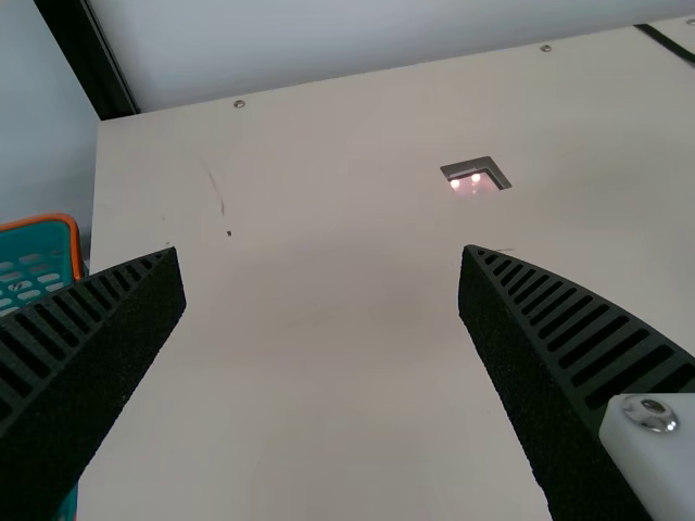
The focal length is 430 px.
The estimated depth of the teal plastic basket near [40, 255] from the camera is 19.5 inches.
